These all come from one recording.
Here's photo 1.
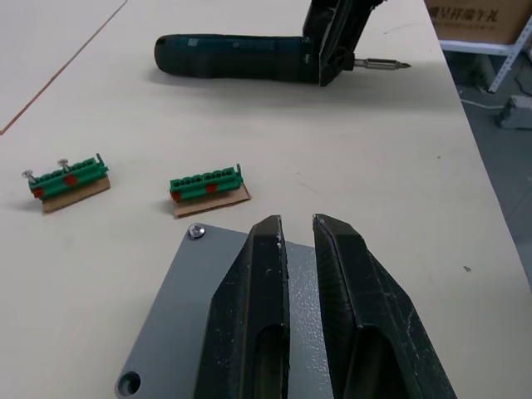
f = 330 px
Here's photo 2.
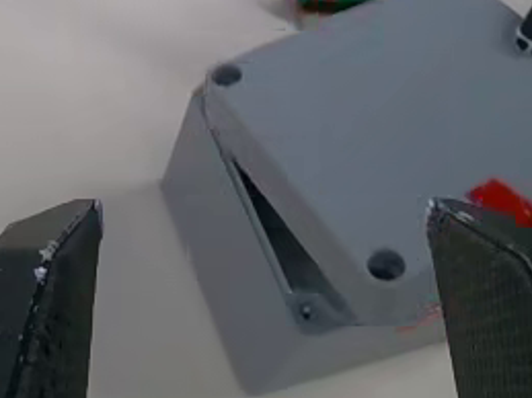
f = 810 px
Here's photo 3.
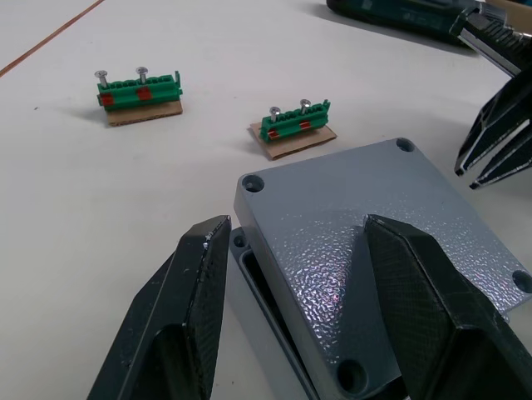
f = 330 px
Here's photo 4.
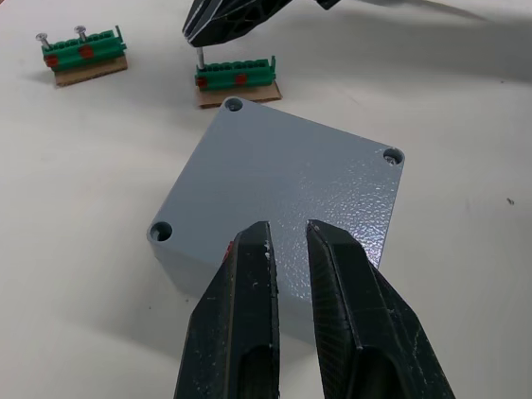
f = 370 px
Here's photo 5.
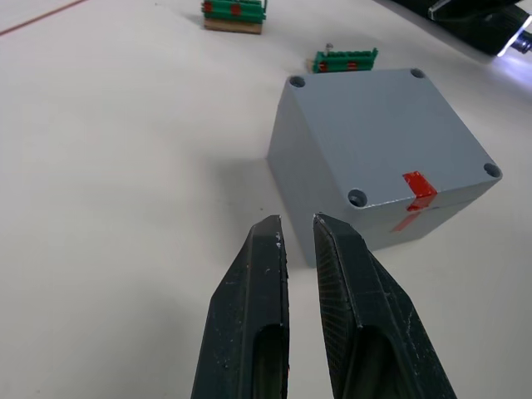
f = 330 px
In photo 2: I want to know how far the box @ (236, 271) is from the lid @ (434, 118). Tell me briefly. 2.4 inches or so.
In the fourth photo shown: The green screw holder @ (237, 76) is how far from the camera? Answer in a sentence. It's about 8.5 inches away.
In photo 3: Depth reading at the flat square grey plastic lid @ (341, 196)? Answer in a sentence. It's roughly 4.3 inches from the lens.
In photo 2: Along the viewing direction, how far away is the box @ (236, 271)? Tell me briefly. Somewhere near 8.0 inches.
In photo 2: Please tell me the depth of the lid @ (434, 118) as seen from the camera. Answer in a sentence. The camera is 7.1 inches from the lid @ (434, 118).
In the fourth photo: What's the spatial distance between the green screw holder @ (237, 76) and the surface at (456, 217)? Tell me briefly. Somewhere around 5.7 inches.
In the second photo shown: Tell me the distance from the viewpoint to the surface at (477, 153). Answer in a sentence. I'd estimate 6.9 inches.
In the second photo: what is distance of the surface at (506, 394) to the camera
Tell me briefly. About 3.2 inches from the camera.
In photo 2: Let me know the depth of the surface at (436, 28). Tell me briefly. 7.8 inches.
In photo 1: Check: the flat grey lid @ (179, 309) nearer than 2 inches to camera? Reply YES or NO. NO.
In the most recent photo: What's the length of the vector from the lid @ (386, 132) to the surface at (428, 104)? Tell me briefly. Close to 1.4 inches.
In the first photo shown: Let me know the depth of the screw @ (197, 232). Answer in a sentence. That's 5.7 inches.
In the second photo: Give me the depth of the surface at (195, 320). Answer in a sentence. It's about 8.4 inches away.
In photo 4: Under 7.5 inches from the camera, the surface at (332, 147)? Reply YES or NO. YES.
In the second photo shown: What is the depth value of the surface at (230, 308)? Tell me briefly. About 8.2 inches.
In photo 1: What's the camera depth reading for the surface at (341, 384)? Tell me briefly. Roughly 2.6 inches from the viewpoint.
